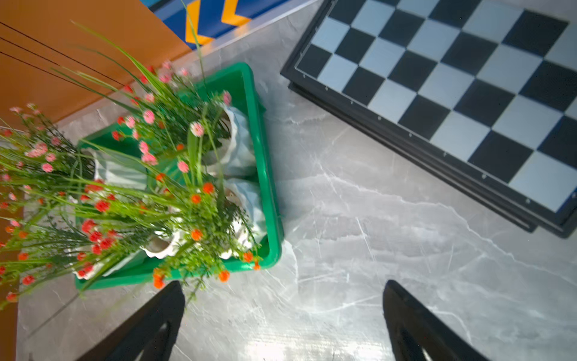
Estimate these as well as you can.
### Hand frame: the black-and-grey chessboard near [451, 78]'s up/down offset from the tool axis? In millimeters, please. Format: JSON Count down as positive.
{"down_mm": -79}

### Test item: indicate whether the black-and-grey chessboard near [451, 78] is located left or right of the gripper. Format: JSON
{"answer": "right"}

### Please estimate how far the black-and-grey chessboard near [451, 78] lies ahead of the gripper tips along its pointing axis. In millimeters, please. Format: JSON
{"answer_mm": 164}

